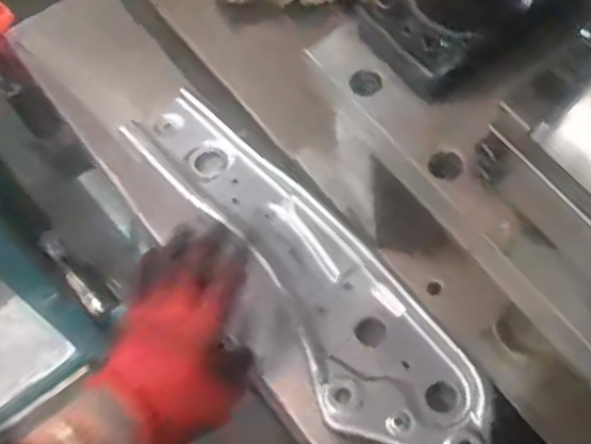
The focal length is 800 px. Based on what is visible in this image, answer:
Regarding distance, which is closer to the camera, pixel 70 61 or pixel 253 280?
pixel 253 280

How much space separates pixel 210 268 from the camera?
1.974ft

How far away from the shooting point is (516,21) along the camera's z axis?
0.488 metres

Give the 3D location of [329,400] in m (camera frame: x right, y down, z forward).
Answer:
(0.026, 0.133, 0.604)

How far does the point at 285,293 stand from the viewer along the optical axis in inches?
25.96

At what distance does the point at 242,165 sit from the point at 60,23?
0.847 feet

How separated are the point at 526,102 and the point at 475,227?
0.282 ft

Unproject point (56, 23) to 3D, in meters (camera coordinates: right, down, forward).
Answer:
(-0.237, -0.200, 0.840)

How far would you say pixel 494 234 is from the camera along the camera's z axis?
46.1 cm

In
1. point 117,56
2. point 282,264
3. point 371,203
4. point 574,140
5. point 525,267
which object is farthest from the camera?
point 117,56

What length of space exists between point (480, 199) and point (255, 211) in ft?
0.970

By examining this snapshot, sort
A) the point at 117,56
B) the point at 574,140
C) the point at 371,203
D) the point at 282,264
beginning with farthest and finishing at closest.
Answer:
the point at 117,56
the point at 282,264
the point at 371,203
the point at 574,140

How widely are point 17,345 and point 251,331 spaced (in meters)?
0.625

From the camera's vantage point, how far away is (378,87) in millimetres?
502

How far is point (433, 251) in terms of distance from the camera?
2.090 feet

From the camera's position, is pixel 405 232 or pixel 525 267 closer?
pixel 525 267

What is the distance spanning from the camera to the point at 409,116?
49.0cm

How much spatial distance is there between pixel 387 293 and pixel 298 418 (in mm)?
121

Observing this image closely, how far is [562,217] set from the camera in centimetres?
42.5

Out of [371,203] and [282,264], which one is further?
[282,264]

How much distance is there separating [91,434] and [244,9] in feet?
1.479

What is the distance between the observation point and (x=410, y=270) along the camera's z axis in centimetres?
64.5

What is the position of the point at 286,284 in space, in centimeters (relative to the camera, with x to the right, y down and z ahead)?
(-0.6, 5.1, 66.5)
